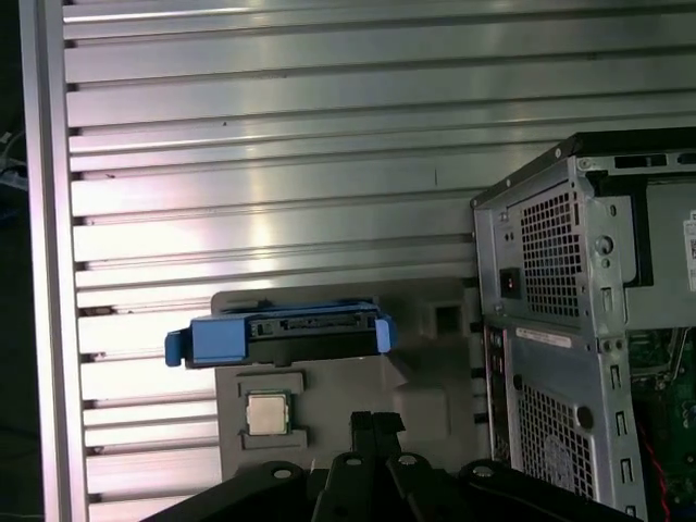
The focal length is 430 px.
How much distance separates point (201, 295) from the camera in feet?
1.238

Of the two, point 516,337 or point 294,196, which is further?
point 294,196

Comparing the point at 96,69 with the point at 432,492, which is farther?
the point at 96,69

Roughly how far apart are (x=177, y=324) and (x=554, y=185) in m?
0.313

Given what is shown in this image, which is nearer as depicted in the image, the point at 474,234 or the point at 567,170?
the point at 567,170

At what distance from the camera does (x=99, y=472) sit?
36.8 cm

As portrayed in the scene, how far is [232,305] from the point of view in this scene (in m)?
0.367

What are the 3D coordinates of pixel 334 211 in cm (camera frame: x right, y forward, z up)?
(-1.0, 38.3, 4.8)

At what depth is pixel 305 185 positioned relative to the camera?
15.10 inches

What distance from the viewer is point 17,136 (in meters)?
1.206

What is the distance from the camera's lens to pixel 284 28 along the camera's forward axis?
39.0 centimetres

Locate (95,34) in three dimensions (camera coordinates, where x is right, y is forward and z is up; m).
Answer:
(-0.226, 0.386, 0.210)

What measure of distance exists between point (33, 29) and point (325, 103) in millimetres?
268

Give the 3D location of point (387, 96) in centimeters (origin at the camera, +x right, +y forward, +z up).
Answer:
(3.8, 38.9, 15.3)

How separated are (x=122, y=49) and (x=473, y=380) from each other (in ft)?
1.414

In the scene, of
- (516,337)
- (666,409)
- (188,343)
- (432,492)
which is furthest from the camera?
(666,409)

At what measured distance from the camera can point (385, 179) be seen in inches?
15.16

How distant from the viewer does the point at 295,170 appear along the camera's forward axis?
38.4cm

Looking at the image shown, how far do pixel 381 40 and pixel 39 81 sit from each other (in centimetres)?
30.8

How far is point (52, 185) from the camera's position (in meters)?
0.383

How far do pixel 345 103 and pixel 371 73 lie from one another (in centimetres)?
3.7

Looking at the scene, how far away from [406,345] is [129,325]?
9.49 inches

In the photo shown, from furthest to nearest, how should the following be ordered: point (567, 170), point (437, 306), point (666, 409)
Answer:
point (666, 409)
point (437, 306)
point (567, 170)
